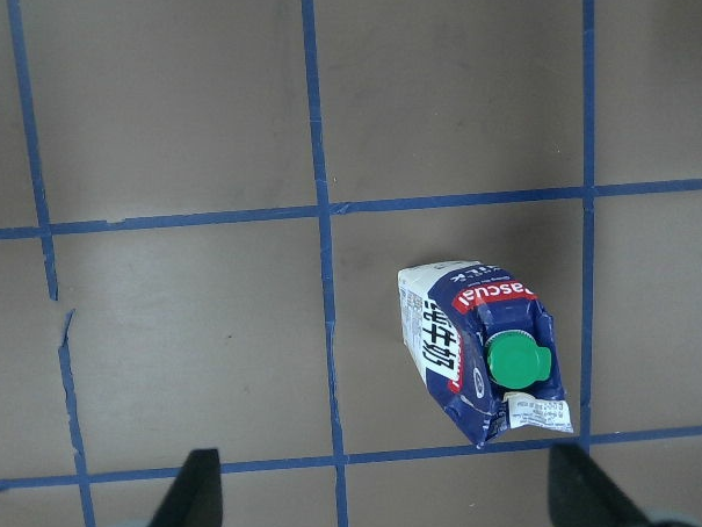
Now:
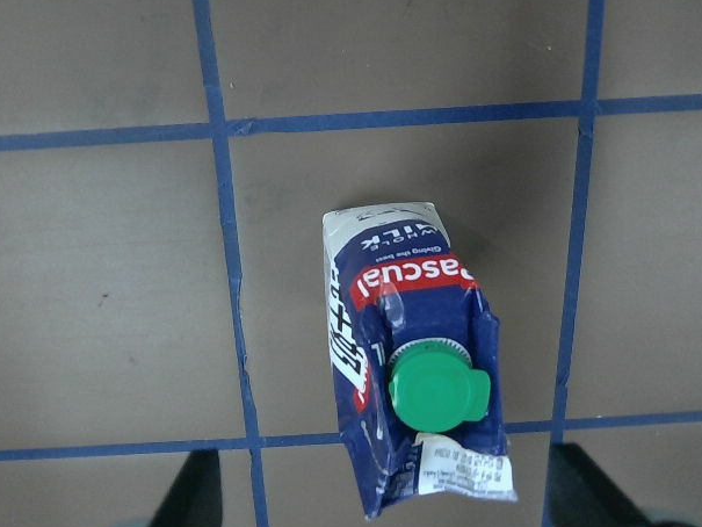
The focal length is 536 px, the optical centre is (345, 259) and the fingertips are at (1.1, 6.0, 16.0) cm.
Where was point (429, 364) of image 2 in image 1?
[512, 344]
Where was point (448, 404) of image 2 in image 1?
[526, 369]
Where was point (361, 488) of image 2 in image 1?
[468, 434]
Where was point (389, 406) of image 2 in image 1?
[488, 372]
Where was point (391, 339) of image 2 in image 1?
[486, 331]
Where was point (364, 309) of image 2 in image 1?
[467, 313]
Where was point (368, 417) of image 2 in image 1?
[465, 391]
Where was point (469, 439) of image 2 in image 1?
[539, 393]
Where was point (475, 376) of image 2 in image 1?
[541, 351]
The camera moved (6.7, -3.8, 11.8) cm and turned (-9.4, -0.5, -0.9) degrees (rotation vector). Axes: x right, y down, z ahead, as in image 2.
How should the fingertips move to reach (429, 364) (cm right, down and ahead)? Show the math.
Match in image 1: (512, 344)
Lens distortion: small
With the camera's turn undone = (512, 344) rotated by (9.4, 0.5, 0.9) degrees = (514, 258)
Disparity in y = 258 - 364 = -106 px
Pixels from centre = 258 - 259 = -1 px
Depth = (focal length * move down - pixels from centre * move ahead) / disparity = (536 * (-3.8) - (-1) * 11.8) / (-106) = (-2036.8 - (-11.8)) / (-106) = -2025 / (-106) = 19.1 cm
Right of the camera = (x - centre x) * depth / focal length = (429 - 345) * 19.1 / 536 = 3.0 cm
Down from the camera = (y - centre y) * depth / focal length = (364 - 259) * 19.1 / 536 = 3.7 cm
From the fingertips = (right, down, depth) - fingertips = (3.0, 3.7, 19.1) - (1.1, 6.0, 16.0) = (1.9, -2.3, 3.1) cm
Is that point where the fingertips would close? no
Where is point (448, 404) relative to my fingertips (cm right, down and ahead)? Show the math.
Match in image 1: (526, 369)
Lens distortion: small
With the camera's turn undone = (526, 369) rotated by (9.4, 0.5, 0.9) degrees = (526, 283)
Disparity in y = 283 - 404 = -121 px
Pixels from centre = 283 - 259 = 24 px
Depth = (focal length * move down - pixels from centre * move ahead) / disparity = (536 * (-3.8) - 24 * 11.8) / (-121) = (-2036.8 - 283.2) / (-121) = -2320 / (-121) = 19.2 cm
Right of the camera = (x - centre x) * depth / focal length = (448 - 345) * 19.2 / 536 = 3.7 cm
Down from the camera = (y - centre y) * depth / focal length = (404 - 259) * 19.2 / 536 = 5.2 cm
From the fingertips = (right, down, depth) - fingertips = (3.7, 5.2, 19.2) - (1.1, 6.0, 16.0) = (2.6, -0.8, 3.2) cm
Is that point where the fingertips would close? no
